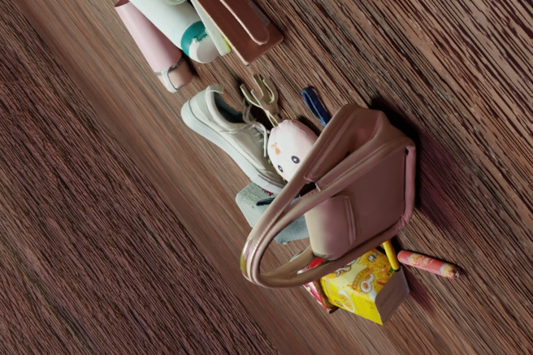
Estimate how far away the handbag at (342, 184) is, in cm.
87.2
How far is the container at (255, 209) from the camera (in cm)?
138.8
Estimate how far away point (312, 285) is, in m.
1.53
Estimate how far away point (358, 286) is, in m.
1.12
